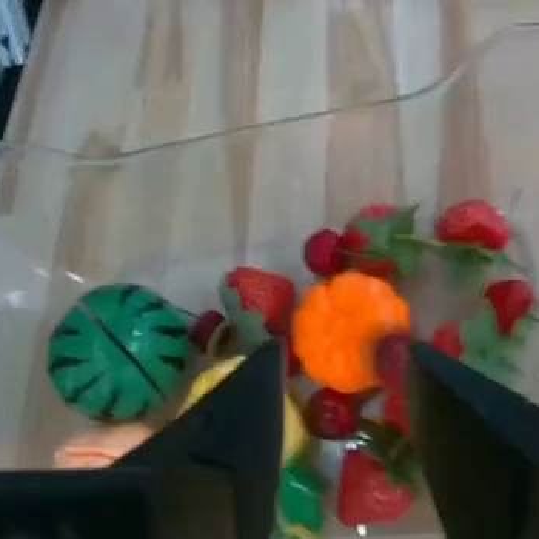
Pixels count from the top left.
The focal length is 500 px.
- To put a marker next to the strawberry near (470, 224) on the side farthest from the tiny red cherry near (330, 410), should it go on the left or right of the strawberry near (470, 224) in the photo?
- right
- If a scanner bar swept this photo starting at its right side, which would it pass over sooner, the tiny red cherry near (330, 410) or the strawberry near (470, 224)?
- the strawberry
